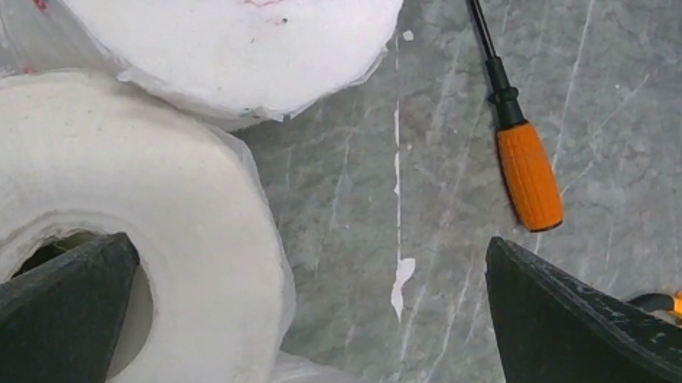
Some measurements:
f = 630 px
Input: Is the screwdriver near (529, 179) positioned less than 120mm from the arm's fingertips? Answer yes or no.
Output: no
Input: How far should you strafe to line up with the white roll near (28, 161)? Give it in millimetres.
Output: left: 61mm
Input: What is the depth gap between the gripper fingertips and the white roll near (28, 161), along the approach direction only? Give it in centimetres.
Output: 0.8cm
